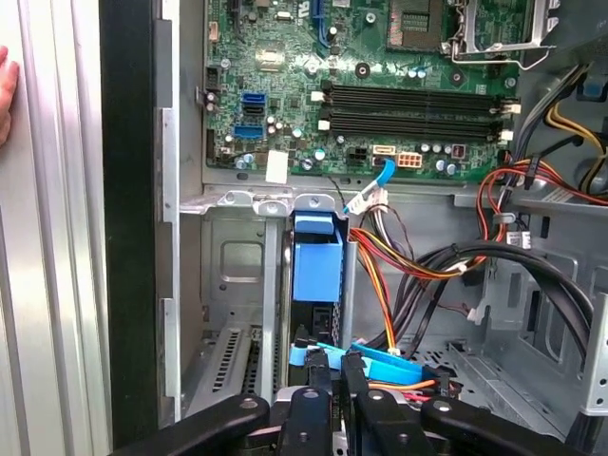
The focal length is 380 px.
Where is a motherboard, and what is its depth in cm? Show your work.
Location: (347, 85)
Edges: (205, 80), (514, 93)
Span in the image = √((514 − 205)² + (93 − 80)²) = 309 px
Physical span ≈ 24.8 cm
Distance = focal length × physical span / span in the image = 380 × 24.8 / 309 = 30.5 cm
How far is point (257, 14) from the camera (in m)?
0.288
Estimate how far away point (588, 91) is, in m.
0.318
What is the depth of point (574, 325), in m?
0.213
